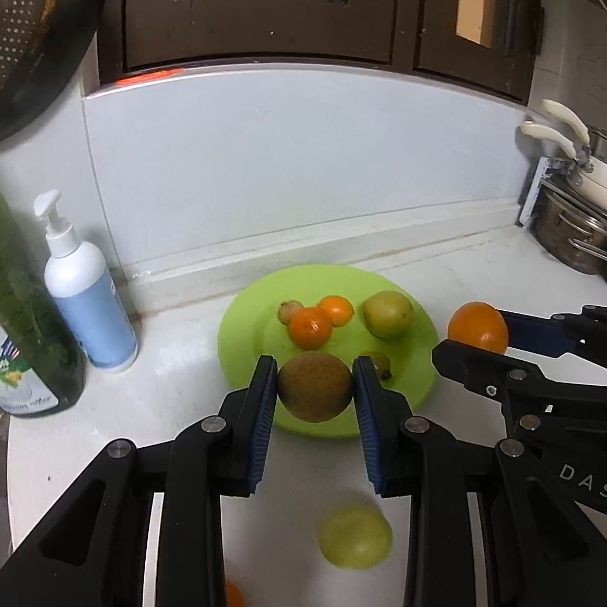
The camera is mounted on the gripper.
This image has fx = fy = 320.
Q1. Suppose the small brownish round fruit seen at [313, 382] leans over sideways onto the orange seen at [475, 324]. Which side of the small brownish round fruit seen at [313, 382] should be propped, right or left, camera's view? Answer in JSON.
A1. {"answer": "right"}

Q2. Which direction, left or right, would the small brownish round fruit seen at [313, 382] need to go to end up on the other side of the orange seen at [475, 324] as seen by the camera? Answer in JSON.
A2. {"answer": "right"}

